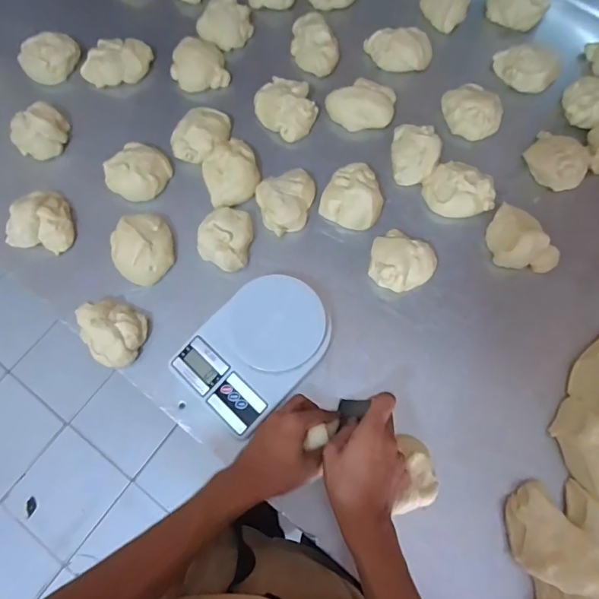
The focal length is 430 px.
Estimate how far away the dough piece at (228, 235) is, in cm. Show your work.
Edges: (225, 206), (225, 271)
Actual span ≈ 9.8 cm
Span in pixels = 271 − 206 = 65 px
Depth = focal length × actual span ÷ span in pixels = 430 × 9.8 ÷ 65 = 64.8 cm
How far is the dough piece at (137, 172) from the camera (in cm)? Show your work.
Edges: (103, 170), (172, 170)
Actual span ≈ 11.2 cm
Span in pixels = 172 − 103 = 69 px
Depth = focal length × actual span ÷ span in pixels = 430 × 11.2 ÷ 69 = 69.8 cm
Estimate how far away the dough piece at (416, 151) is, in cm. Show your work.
Edges: (410, 124), (410, 185)
Actual span ≈ 9.9 cm
Span in pixels = 185 − 124 = 61 px
Depth = focal length × actual span ÷ span in pixels = 430 × 9.9 ÷ 61 = 69.8 cm
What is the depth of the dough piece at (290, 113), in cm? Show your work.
Edges: (286, 79), (286, 141)
Actual span ≈ 10.6 cm
Span in pixels = 141 − 79 = 62 px
Depth = focal length × actual span ÷ span in pixels = 430 × 10.6 ÷ 62 = 73.5 cm
